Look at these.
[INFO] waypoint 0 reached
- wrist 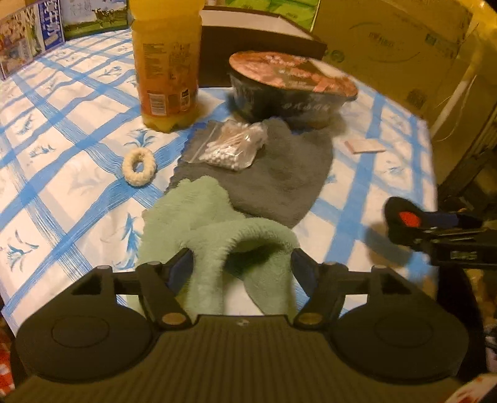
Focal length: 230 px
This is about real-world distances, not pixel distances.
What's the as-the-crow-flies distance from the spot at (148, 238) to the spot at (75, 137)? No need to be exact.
23 cm
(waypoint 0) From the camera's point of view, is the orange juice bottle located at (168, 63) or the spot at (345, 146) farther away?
the spot at (345, 146)
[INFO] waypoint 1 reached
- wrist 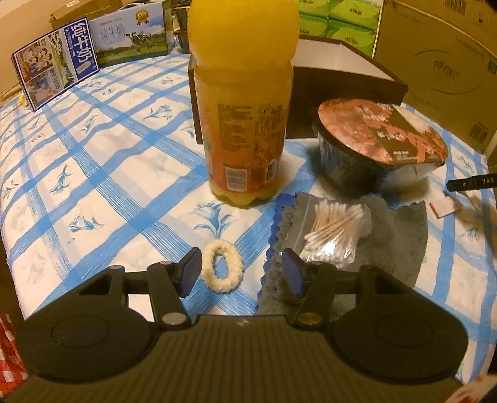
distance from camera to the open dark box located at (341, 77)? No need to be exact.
26 cm
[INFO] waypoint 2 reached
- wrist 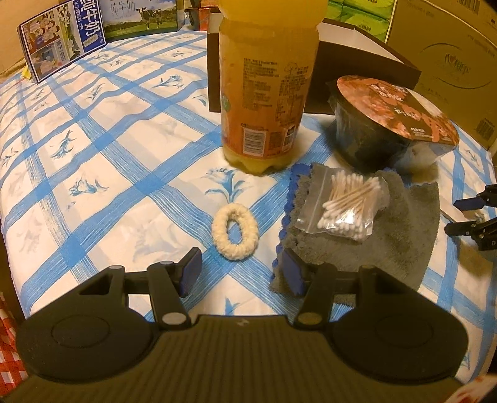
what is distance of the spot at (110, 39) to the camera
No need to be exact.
57 cm
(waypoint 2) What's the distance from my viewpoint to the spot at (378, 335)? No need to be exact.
5 cm
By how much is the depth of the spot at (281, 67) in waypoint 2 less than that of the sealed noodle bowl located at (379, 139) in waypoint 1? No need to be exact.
6 cm
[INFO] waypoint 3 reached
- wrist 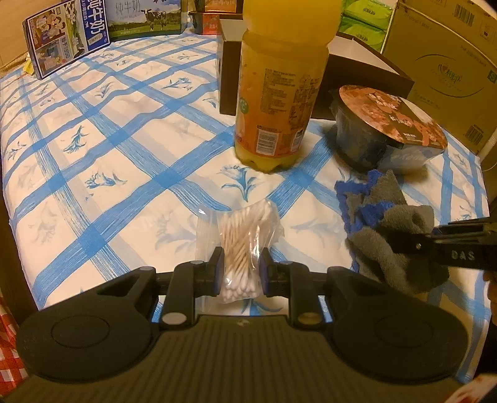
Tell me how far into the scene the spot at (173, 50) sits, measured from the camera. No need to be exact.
51 cm
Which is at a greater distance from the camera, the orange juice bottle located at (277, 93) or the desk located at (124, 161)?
the desk
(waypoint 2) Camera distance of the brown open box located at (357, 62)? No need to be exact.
25 cm
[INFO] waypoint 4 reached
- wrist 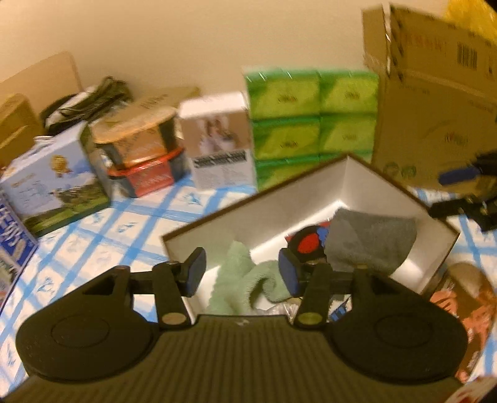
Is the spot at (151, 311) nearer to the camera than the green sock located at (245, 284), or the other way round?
the green sock located at (245, 284)
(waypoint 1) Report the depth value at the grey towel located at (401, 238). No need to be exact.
21 cm
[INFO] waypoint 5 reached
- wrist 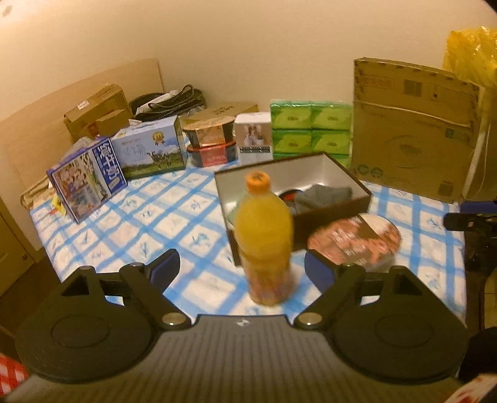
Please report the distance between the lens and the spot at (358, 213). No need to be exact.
48 cm
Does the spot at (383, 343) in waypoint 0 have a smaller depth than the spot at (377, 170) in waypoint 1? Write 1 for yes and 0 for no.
1
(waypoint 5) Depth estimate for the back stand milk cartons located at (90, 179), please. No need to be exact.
72 cm
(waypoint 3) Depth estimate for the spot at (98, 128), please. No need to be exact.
30 cm
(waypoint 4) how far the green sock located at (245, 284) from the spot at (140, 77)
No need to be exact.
120 cm
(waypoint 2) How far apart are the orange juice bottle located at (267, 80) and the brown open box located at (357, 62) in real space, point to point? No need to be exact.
19 cm
